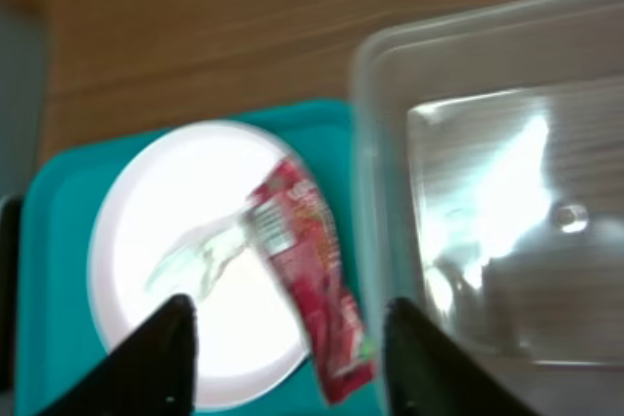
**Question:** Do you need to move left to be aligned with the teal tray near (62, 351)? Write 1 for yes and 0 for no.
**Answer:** 1

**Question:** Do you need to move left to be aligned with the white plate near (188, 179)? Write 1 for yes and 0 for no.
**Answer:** 1

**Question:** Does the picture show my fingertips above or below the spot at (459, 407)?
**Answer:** Above.

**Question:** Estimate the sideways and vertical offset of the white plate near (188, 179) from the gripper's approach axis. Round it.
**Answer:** 0.07 metres to the left / 0.11 metres down.

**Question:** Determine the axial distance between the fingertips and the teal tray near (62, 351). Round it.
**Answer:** 0.22 metres.

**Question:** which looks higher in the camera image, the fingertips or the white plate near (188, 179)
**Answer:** The white plate near (188, 179).

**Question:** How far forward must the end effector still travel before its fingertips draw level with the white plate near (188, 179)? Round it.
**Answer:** 0.25 metres.

